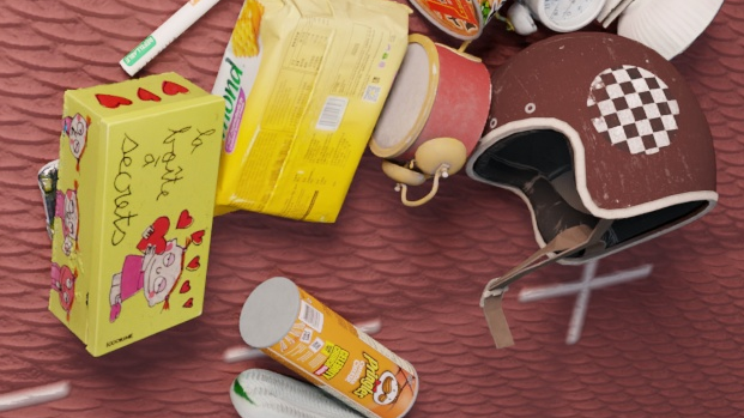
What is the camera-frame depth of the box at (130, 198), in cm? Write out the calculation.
Edges: (135, 78), (103, 355)
True size across the view ≈ 23.9 cm
Apparent size = √((135 - 103)² + (355 - 78)²) = 279 px
Focal length ≈ 1100 px
Depth = focal length · true size / apparent size = 1100 · 23.9 / 279 = 94.2 cm
